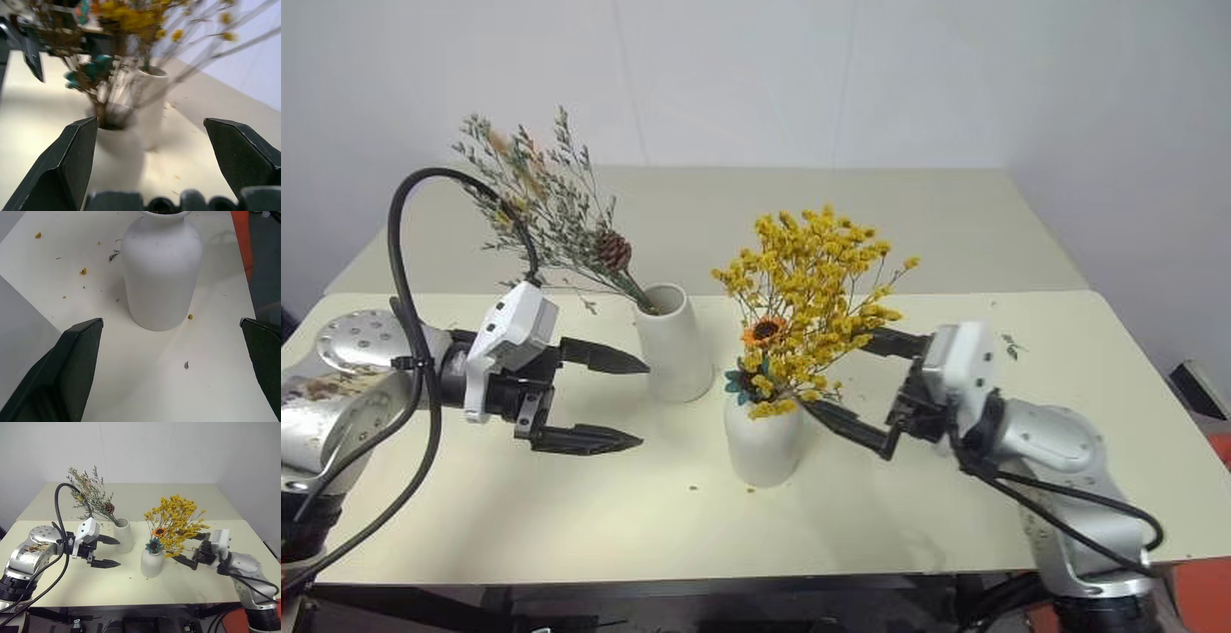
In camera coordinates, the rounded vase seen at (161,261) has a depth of 16 cm.
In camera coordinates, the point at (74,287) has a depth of 28 cm.
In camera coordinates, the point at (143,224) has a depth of 16 cm.
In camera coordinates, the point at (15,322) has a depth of 12 cm.
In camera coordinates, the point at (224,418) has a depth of 19 cm.
